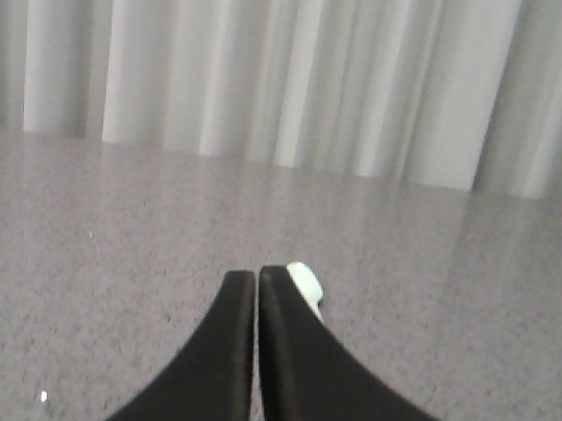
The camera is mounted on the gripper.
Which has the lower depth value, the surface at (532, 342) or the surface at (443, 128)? The surface at (532, 342) is closest.
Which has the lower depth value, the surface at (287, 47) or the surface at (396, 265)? The surface at (396, 265) is closest.
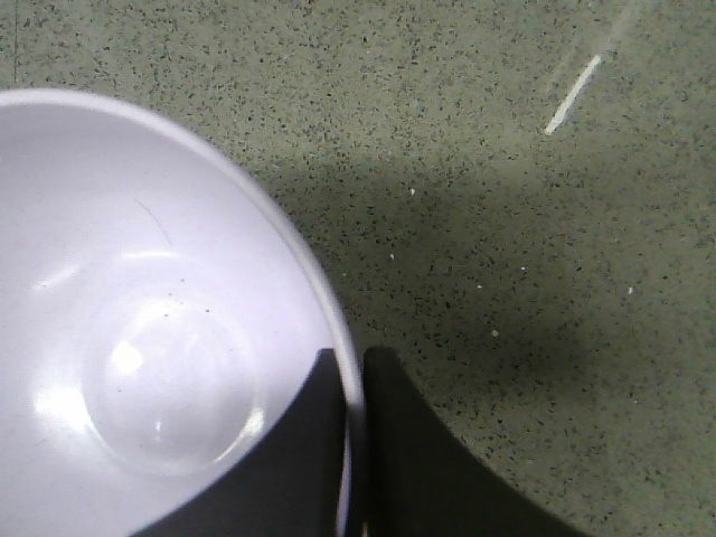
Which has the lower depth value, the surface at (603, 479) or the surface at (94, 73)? The surface at (603, 479) is closest.
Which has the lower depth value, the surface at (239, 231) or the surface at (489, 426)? The surface at (239, 231) is closest.
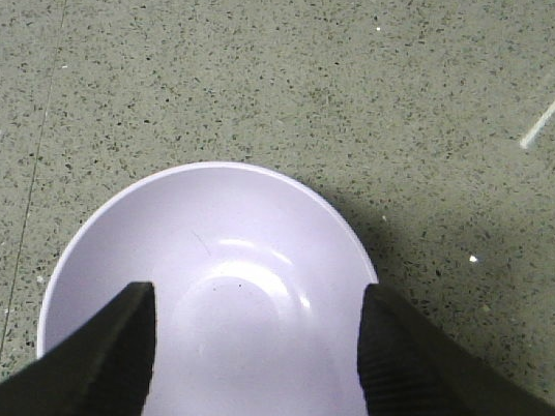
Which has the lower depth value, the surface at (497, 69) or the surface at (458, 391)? The surface at (458, 391) is closest.
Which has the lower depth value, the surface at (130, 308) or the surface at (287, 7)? The surface at (130, 308) is closest.
